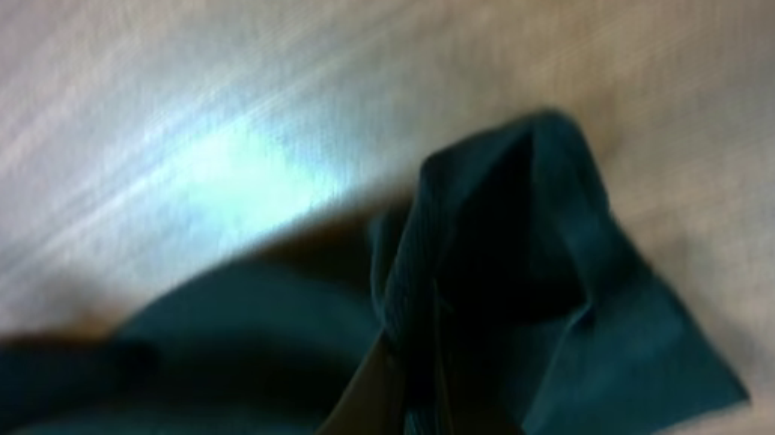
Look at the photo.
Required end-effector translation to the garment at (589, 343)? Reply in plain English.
Should be 71 millimeters to the right, 92 millimeters down and 93 millimeters forward.
